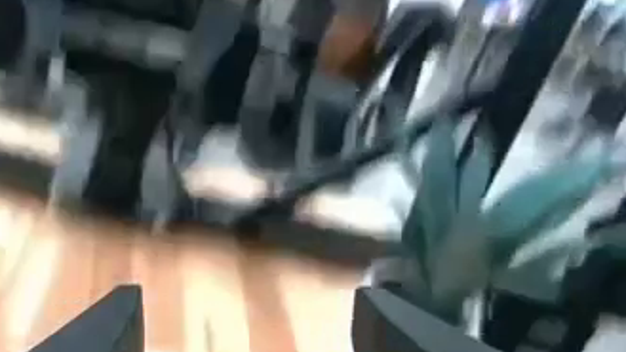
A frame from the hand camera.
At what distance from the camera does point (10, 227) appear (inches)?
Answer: 20.8 in
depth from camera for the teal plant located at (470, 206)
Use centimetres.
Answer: 48.2 cm
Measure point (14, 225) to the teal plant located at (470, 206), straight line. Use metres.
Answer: 0.393 m
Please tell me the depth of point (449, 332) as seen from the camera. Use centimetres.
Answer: 8.9 cm
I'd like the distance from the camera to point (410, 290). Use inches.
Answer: 21.1 in
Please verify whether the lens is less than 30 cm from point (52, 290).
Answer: Nope
